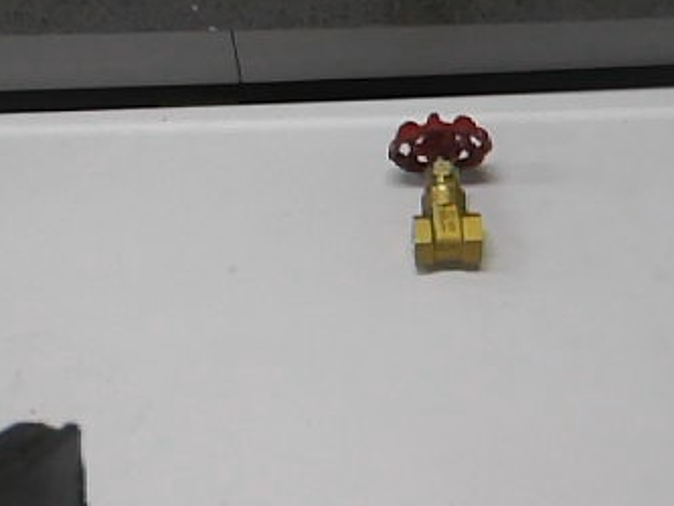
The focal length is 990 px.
- How far does the camera sit from the point at (173,175)?
a: 12.2 in
b: 21.0 in
- b
- Depth to the point at (162,426), please.
a: 27.6 in
b: 43.7 in
c: 17.4 in
d: 11.0 in
- c
- Tell me how far it is between the point at (373,15) and the point at (162,426).
a: 8.9 in
b: 4.6 in
- a
- The point at (480,488) nearer to the lens than the point at (466,130)?
a: Yes
b: No
- a
- What's the spatial distance between the point at (466,130) and the point at (628,347)?
a: 8.5 in
b: 5.2 in
c: 14.1 in
- b
- Taking 50 in as the threshold, is the point at (373,15) beyond it from the camera?
a: No
b: Yes
- a
- Kindly provide the distance between the point at (173,175) and the point at (480,488).
a: 5.5 in
b: 9.3 in
c: 2.0 in
d: 3.3 in
- b
